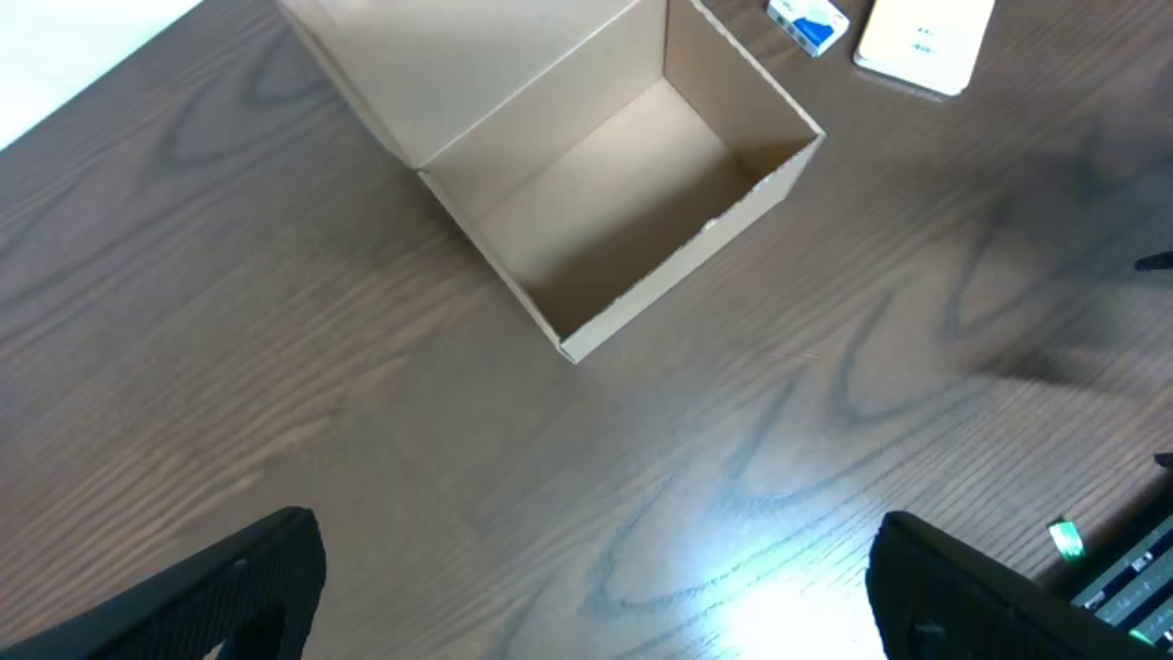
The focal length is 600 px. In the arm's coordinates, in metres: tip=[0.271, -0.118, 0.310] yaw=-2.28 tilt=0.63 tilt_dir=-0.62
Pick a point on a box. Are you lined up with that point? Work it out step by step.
Box: pixel (589, 120)
Spot straight below the gripper: (618, 460)
Error right in the picture ≈ -0.019 m
Error up in the picture ≈ 0.238 m
Picture right, in the arm's axes = (cos(yaw), sin(yaw)) = (cos(-2.28), sin(-2.28)) = (-0.651, -0.759)
Picture up, in the arm's axes = (-sin(yaw), cos(yaw)) = (0.759, -0.651)
Move = error right * picture right + error up * picture up = -0.019 * (-0.651, -0.759) + 0.238 * (0.759, -0.651) = (0.193, -0.141) m
Target = tip + move = (0.271, -0.118) + (0.193, -0.141) = (0.464, -0.259) m
Distance to move = sqrt(0.193^2 + (-0.141)^2) = 0.239 m
Lined up (within 0.02 m)? 0.239 >= 0.02, so no
